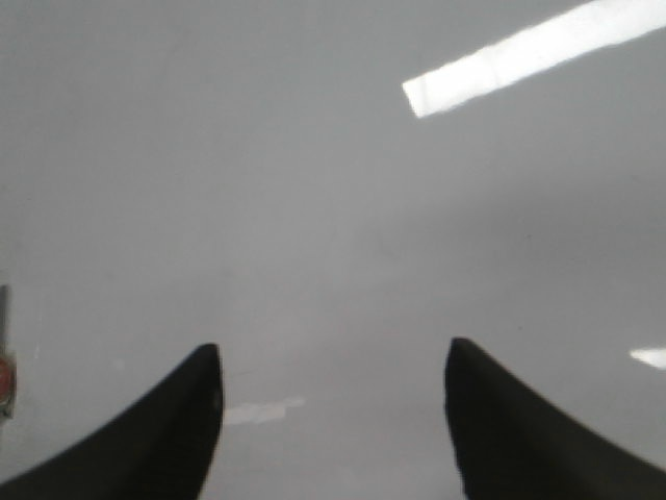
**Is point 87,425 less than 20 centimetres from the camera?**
No.

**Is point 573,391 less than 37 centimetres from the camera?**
Yes.

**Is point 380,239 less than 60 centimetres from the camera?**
Yes.

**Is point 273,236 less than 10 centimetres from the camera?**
No.

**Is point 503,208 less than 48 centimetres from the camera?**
Yes.

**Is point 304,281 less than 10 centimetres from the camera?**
No.

